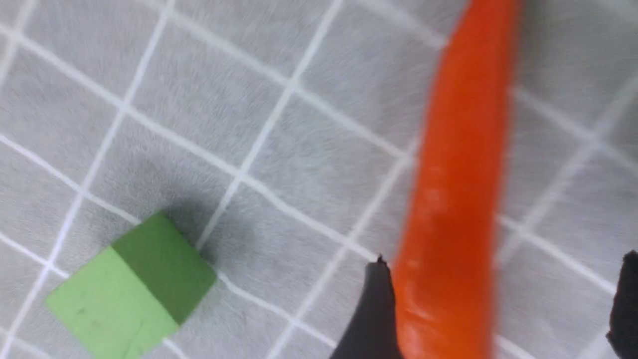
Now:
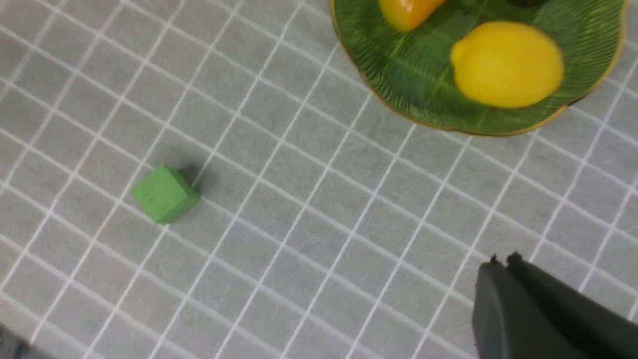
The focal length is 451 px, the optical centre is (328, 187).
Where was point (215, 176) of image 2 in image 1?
[247, 230]
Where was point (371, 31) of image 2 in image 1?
out of view
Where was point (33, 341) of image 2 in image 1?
out of view
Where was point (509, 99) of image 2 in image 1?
out of view
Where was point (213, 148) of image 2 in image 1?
[240, 167]
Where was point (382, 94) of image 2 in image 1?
out of view
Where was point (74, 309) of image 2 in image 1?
out of view
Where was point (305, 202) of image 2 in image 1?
hidden
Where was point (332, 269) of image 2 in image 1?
out of view
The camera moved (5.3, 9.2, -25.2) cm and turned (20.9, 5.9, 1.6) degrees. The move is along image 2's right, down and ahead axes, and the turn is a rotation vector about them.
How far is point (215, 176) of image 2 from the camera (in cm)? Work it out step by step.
Match in image 1: (247, 230)
Lens distortion: small
With the camera's turn undone = (247, 230) rotated by (-20.9, -5.9, -1.6) degrees = (189, 418)
Shift in y = 418 - 176 = 242 px
Pixels from centre = 418 - 187 = 231 px
Depth = (focal length × move down - pixels from centre × move ahead) / shift = (451 × 9.2 - 231 × (-25.2)) / 242 = (4149.2 - (-5821.2)) / 242 = 9970.4 / 242 = 41.2 cm
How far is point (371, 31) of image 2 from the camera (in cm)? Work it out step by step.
Match in image 1: out of view, so can't triangulate
Estimated depth ≈ 41.4 cm
